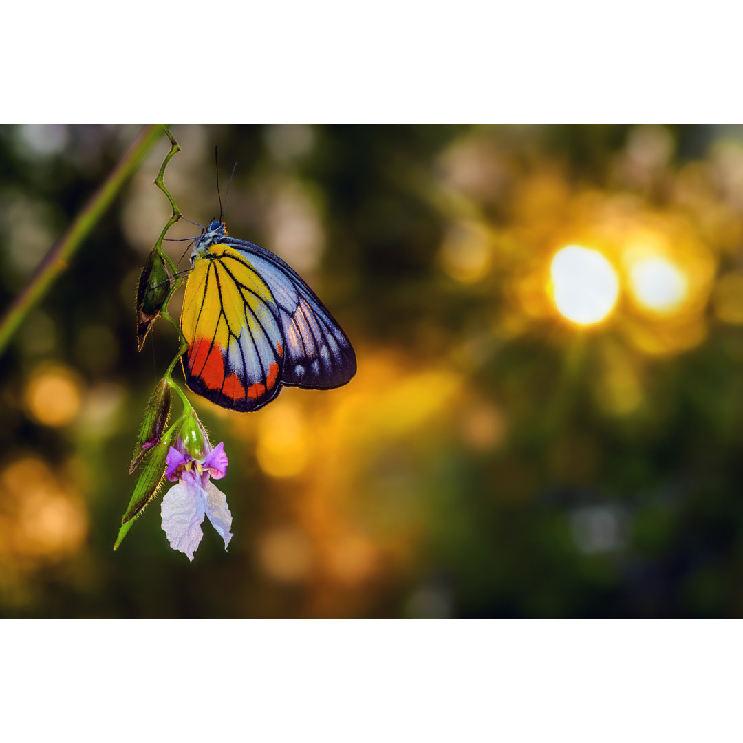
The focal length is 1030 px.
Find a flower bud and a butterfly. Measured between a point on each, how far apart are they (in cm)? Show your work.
Flower bud: pixel (151, 294), depth ~ 18.5 cm
Butterfly: pixel (254, 327), depth ~ 21.9 cm
Gap in the image plane ~ 1.6 cm
Depth gap = 21.9 - 18.5 = 3.4 cm
Total distance = sqrt(gap in the image plane**2 + depth gap**2) = sqrt(1.6**2 + 3.4**2) = 3.8 cm
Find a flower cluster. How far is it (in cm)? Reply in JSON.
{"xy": [179, 469], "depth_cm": 18.0}
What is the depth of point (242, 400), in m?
0.217
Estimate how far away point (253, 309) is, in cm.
21.9
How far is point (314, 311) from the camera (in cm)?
21.7
